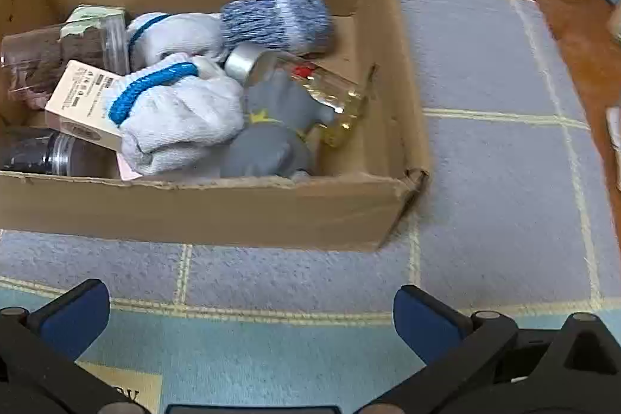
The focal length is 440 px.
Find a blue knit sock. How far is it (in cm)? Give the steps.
Location: (277, 16)
Endpoints: (221, 31), (332, 17)
Size in pixels = √((332 − 221)² + (31 − 17)²) = 112 px
Real size ≈ 8.1 cm
Depth = focal length × real size / size in pixels = 440 × 8.1 / 112 = 31.8 cm
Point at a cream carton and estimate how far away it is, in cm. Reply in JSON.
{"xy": [84, 100], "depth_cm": 24.7}
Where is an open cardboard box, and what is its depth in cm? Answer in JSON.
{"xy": [173, 202], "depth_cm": 19.9}
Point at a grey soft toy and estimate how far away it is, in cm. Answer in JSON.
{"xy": [273, 132], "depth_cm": 21.1}
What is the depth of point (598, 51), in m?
0.338
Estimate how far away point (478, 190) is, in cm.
28.0
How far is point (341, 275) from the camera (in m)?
0.263
